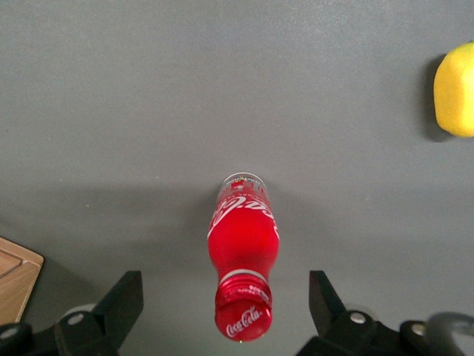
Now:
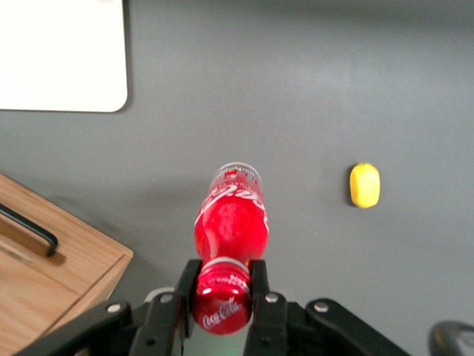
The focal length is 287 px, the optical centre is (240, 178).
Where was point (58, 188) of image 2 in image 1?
out of view
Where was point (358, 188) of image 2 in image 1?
[463, 93]
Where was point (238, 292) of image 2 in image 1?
moved
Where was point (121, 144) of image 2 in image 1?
out of view
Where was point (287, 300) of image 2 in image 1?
on the gripper
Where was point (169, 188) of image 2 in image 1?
[92, 134]
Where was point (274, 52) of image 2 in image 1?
out of view
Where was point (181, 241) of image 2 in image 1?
[126, 231]
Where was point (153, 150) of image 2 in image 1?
[50, 61]
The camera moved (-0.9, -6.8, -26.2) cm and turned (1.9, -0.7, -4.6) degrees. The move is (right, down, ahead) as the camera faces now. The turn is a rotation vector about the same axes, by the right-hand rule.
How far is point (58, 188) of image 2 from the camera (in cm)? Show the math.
In image 1: out of view, so can't triangulate
Depth: about 56.8 cm
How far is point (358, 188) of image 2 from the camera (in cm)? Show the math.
In image 1: (463, 93)
Lens distortion: small
With the camera's turn undone = (463, 93) rotated by (-1.9, 0.7, 4.6) degrees = (473, 121)
Disparity in x = 473 - 358 = 115 px
Pixels from centre = 473 - 240 = 233 px
Depth = (focal length * move right - pixels from centre * move ahead) / disparity = (287 * (-0.9) - 233 * (-26.2)) / 115 = (-258.3 - (-6104.6)) / 115 = 5846.3 / 115 = 50.8 cm
